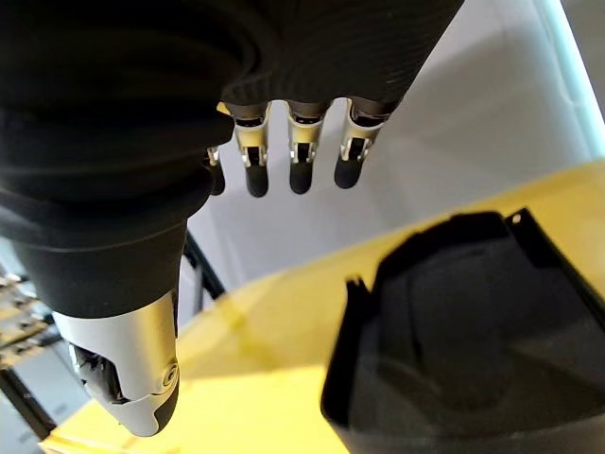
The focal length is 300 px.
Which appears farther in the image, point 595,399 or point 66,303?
point 595,399

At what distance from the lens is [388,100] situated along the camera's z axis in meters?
0.101

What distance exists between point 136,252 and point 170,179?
0.063ft

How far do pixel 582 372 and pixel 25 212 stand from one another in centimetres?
25.0

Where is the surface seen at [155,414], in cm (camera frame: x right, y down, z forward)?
(-4.5, 5.9, 10.2)

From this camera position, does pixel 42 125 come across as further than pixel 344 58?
No

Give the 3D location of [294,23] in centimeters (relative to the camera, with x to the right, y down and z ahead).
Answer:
(0.1, -4.4, 6.0)

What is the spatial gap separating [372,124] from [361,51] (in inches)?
2.77

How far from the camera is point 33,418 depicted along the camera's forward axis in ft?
2.077

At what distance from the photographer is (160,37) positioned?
4.5cm

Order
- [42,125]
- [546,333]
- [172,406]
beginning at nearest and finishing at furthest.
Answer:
[42,125]
[172,406]
[546,333]

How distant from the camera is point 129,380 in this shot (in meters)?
0.089

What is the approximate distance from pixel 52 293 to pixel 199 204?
0.128ft

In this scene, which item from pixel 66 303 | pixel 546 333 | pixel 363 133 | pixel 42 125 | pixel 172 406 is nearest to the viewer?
pixel 42 125

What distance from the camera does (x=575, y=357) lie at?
17.4 cm

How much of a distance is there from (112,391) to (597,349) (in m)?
0.241

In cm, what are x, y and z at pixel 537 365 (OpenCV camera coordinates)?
(15.9, 7.9, 19.0)

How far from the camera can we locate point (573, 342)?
0.181 meters

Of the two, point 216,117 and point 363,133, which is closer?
point 216,117

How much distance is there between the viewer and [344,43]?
0.068m

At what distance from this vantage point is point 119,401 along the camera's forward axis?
0.093m

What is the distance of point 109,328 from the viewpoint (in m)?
0.078

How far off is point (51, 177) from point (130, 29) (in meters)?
0.027
